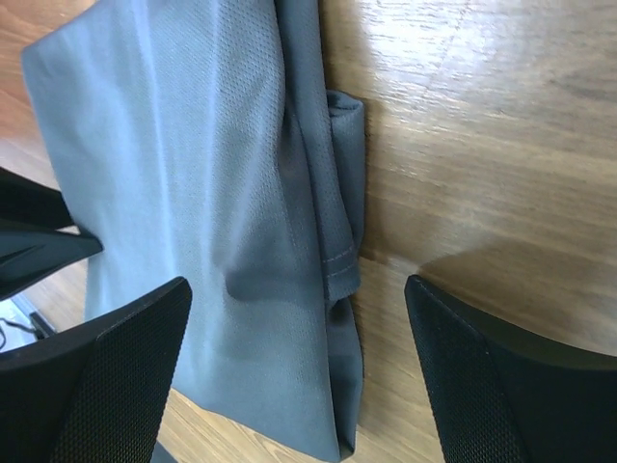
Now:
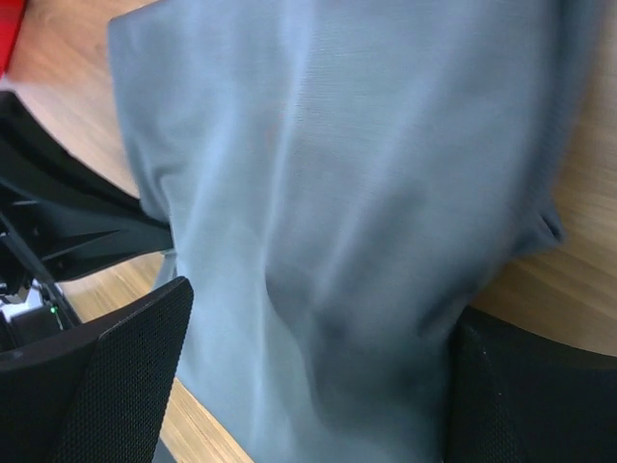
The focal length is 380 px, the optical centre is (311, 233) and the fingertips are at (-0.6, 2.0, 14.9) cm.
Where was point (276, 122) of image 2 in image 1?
[150, 113]
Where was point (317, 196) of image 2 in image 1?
[185, 162]
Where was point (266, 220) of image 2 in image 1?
[164, 194]
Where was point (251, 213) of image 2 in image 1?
[154, 193]
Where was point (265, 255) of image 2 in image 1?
[167, 223]
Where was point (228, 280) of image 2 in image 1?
[148, 259]
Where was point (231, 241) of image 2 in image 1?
[145, 222]
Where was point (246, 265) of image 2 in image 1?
[156, 240]
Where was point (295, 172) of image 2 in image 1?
[168, 149]
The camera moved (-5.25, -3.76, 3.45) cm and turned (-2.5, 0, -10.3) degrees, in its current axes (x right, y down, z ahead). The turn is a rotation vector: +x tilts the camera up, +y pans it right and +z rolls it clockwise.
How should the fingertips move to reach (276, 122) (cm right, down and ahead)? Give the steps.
Same point in image 1: (150, 113)
Lens distortion: small
Without the rotation = (150, 113) rotated by (2.5, 0, 10.3) degrees = (173, 67)
Shift in x = 173 − 276 = -103 px
Pixels from centre = 173 − 311 = -138 px
Depth = (focal length × move right − pixels from centre × move ahead) ÷ shift = (380 × (-5.25) − (-138) × 3.45) ÷ (-103) = (-1995 − (-476.1)) ÷ (-103) = -1518.9 ÷ (-103) = 14.7 cm
Right of the camera = (x − centre x) × depth ÷ focal length = (276 − 311) × 14.7 ÷ 380 = -1.4 cm
Down from the camera = (y − centre y) × depth ÷ focal length = (122 − 233) × 14.7 ÷ 380 = -4.3 cm
Offset = (right, down, depth) − fingertips = (-1.4, -4.3, 14.7) − (-0.6, 2.0, 14.9) = (-0.8, -6.3, -0.2) cm
Is that point where the fingertips would close? no
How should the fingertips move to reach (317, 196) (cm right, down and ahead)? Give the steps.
Same point in image 1: (185, 162)
Lens distortion: small
Without the rotation = (185, 162) rotated by (2.5, 0, 10.3) degrees = (200, 123)
Shift in x = 200 − 317 = -117 px
Pixels from centre = 200 − 311 = -111 px
Depth = (focal length × move right − pixels from centre × move ahead) ÷ shift = (380 × (-5.25) − (-111) × 3.45) ÷ (-117) = (-1995 − (-382.95)) ÷ (-117) = -1612.05 ÷ (-117) = 13.8 cm
Right of the camera = (x − centre x) × depth ÷ focal length = (317 − 311) × 13.8 ÷ 380 = 0.2 cm
Down from the camera = (y − centre y) × depth ÷ focal length = (196 − 233) × 13.8 ÷ 380 = -1.3 cm
Offset = (right, down, depth) − fingertips = (0.2, -1.3, 13.8) − (-0.6, 2.0, 14.9) = (0.8, -3.3, -1.1) cm
Is that point where the fingertips would close? no
